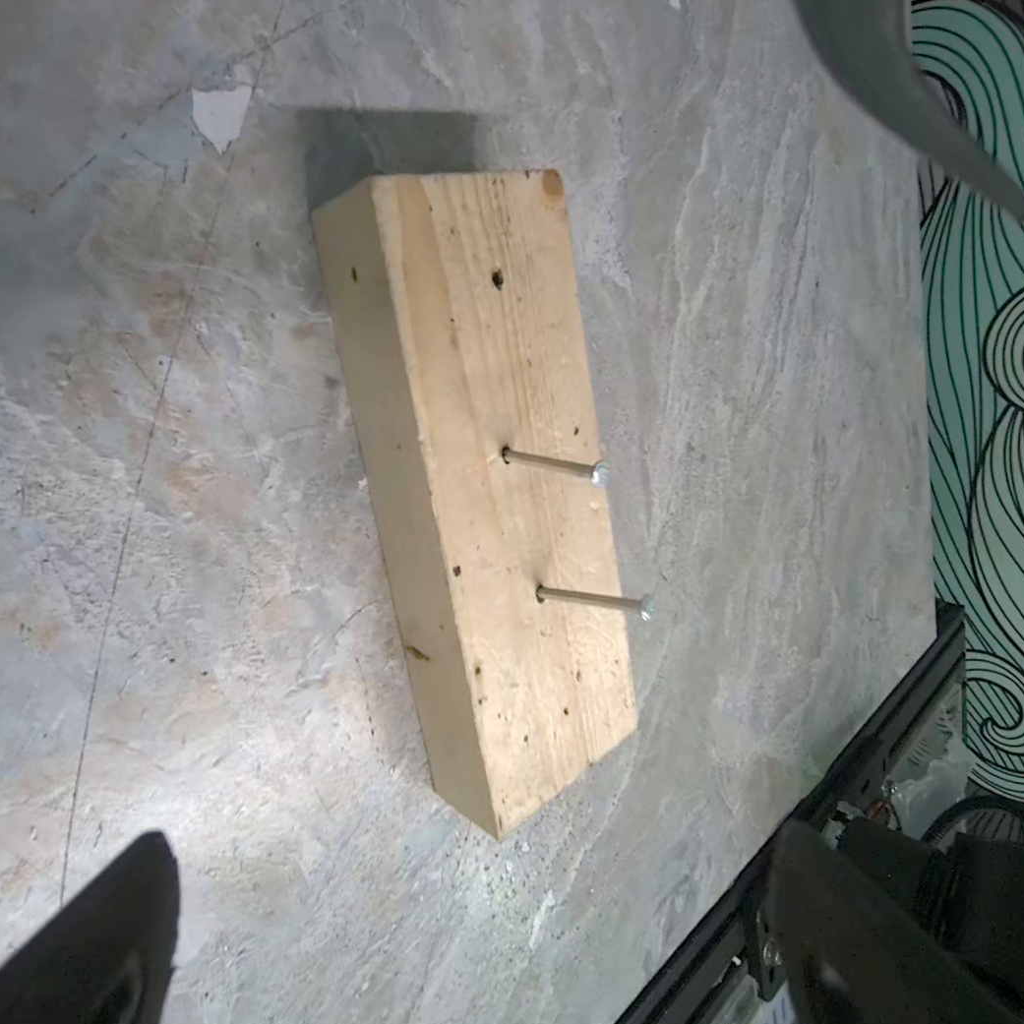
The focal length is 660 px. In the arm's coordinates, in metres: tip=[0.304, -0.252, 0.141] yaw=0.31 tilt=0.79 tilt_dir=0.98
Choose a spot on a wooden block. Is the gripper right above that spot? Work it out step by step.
Wooden block: at (450, 273)
Going straight down, the gripper lands at: (203, 653)
Offset right in the image ≈ 0.059 m
Offset up in the image ≈ 0.106 m
Image right, in the arm's axes = (cos(yaw), sin(yaw)) = (cos(0.31), sin(0.31)) = (0.952, 0.305)
Image up, in the arm's axes = (-sin(yaw), cos(yaw)) = (-0.305, 0.952)
Move = offset right × image right + offset up × image up = 0.059 × (0.952, 0.305) + 0.106 × (-0.305, 0.952) = (0.024, 0.119) m
New position = tip + move = (0.304, -0.252) + (0.024, 0.119) = (0.328, -0.133) m
Length of the move = √(0.024² + 0.119²) = 0.121 m
Lined up (within 0.02 m)? 0.121 ≥ 0.02, so no
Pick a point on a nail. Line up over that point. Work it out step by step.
Nail: at (580, 470)
Going straight down, the gripper lands at: (203, 653)
Offset right in the image ≈ 0.114 m
Offset up in the image ≈ 0.051 m
Image right, in the arm's axes = (cos(yaw), sin(yaw)) = (cos(0.31), sin(0.31)) = (0.952, 0.305)
Image up, in the arm's axes = (-sin(yaw), cos(yaw)) = (-0.305, 0.952)
Move = offset right × image right + offset up × image up = 0.114 × (0.952, 0.305) + 0.051 × (-0.305, 0.952) = (0.093, 0.083) m
New position = tip + move = (0.304, -0.252) + (0.093, 0.083) = (0.397, -0.169) m
Length of the move = √(0.093² + 0.083²) = 0.125 m
Lined up to begin with (within 0.02 m)? 0.125 ≥ 0.02, so no
